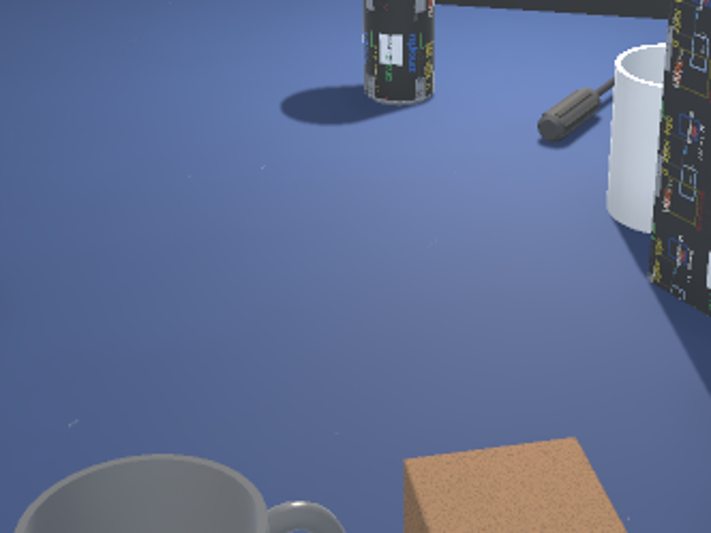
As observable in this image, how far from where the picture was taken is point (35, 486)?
68.0 cm

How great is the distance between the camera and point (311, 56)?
3.905ft

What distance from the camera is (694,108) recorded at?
2.513 ft

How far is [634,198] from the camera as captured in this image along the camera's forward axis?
891mm

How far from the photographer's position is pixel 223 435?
2.335ft

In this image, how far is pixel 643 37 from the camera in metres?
1.223

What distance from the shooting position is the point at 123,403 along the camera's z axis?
0.740 m

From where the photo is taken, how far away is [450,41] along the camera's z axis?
1.219 m

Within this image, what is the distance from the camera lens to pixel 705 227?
78.3cm
